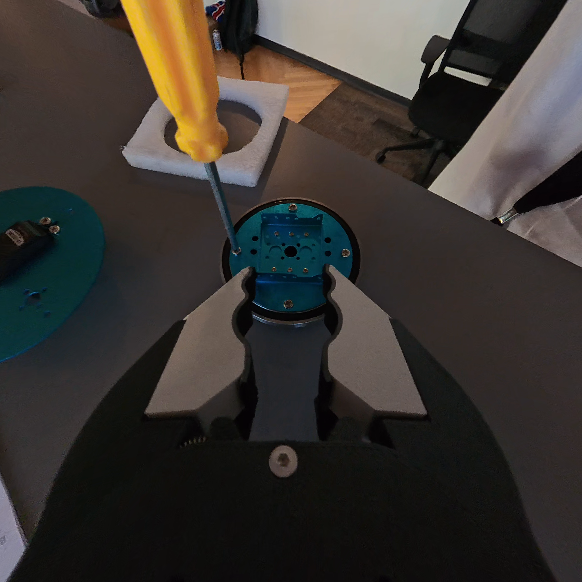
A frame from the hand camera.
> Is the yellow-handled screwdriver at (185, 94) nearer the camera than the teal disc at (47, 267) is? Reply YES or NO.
YES
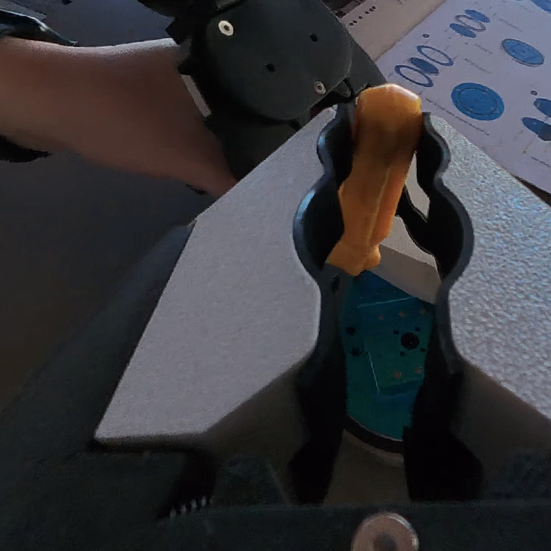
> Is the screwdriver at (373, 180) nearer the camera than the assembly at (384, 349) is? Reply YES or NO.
YES
